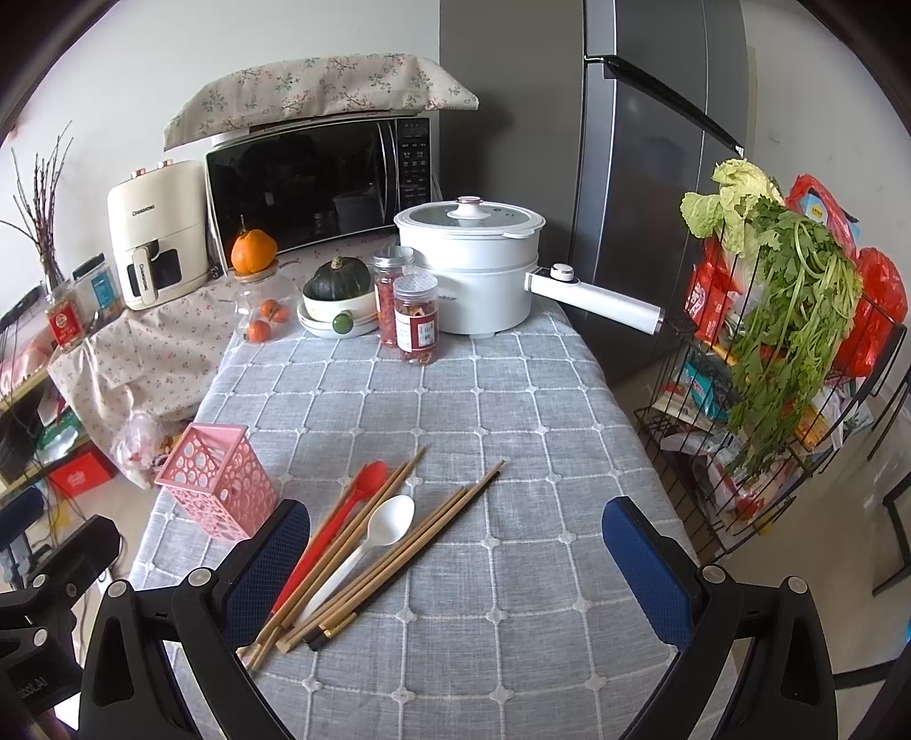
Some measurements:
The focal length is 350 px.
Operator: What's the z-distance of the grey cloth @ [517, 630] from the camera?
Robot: Around 23 cm.
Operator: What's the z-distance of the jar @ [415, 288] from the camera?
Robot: Around 42 cm.
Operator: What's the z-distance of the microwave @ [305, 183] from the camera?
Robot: Around 52 cm.
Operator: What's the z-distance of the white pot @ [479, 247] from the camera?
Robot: Around 43 cm.
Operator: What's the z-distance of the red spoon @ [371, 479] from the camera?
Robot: Around 34 cm.
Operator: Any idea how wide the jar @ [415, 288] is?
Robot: I'd estimate 6 cm.
